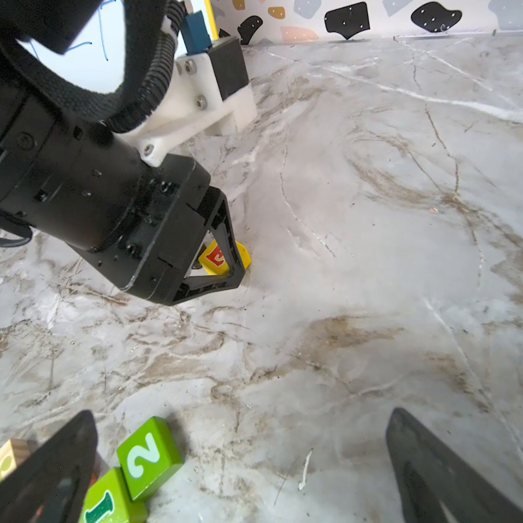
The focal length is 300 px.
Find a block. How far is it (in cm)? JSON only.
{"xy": [149, 457], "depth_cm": 17.5}
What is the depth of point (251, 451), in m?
0.17
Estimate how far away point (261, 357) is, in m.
0.20
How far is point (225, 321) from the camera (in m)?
0.22
